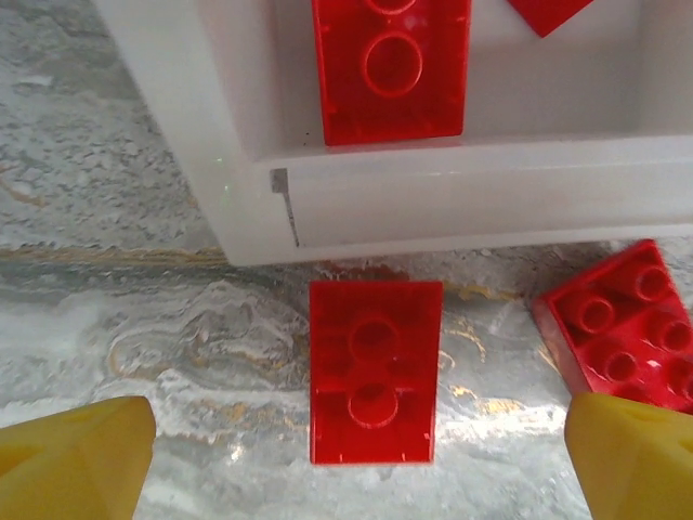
Question: Does dragging the white three-bin plastic tray located at (574,151) rightward take it away from the middle of the image?
Answer: yes

Question: Suppose you tipped the photo onto its side so its top edge faced right. Which of the red lego located at (374,329) or the red rectangular plastic brick located at (391,54) would sit nearer the left edge?
Answer: the red lego

Question: Pulling the white three-bin plastic tray located at (574,151) to centre it in the picture: is the leading edge its right or left side?
Answer: left

